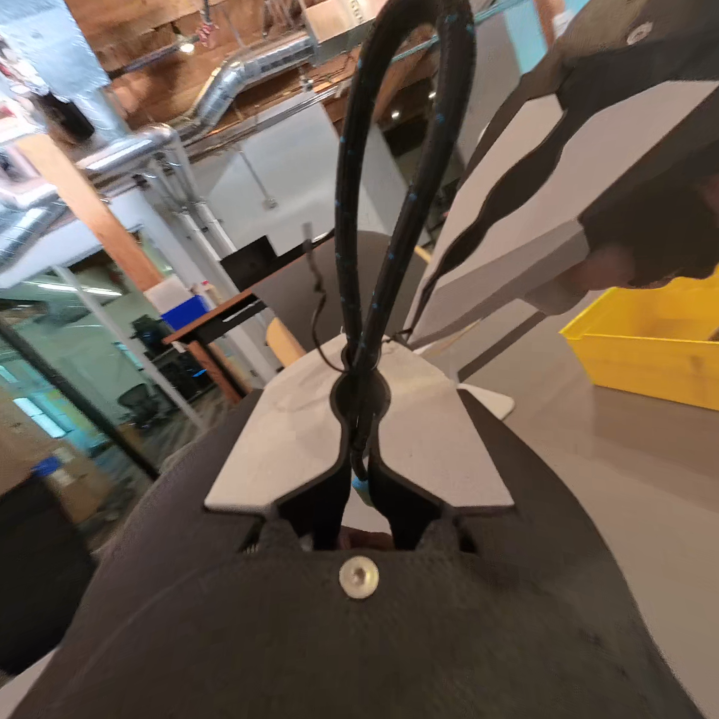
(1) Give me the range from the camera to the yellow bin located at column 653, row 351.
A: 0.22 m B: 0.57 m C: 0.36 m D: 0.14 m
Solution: C
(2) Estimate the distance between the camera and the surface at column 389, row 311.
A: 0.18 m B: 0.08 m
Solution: B
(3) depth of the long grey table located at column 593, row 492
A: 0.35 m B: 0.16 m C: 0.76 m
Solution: A
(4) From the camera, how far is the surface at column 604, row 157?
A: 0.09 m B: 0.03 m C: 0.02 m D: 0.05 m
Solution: A
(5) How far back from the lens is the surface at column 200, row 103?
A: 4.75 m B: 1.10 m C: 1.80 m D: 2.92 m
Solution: D
